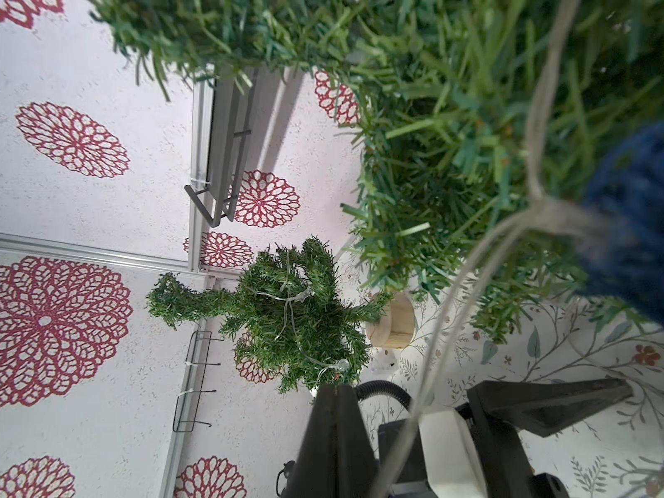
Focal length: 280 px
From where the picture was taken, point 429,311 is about 0.472 m away.
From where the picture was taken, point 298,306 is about 0.421 m away.
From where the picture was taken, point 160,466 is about 0.725 m away.
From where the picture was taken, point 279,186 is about 0.677 m away.
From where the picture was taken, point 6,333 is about 0.715 m away.
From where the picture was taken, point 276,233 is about 0.836 m away.
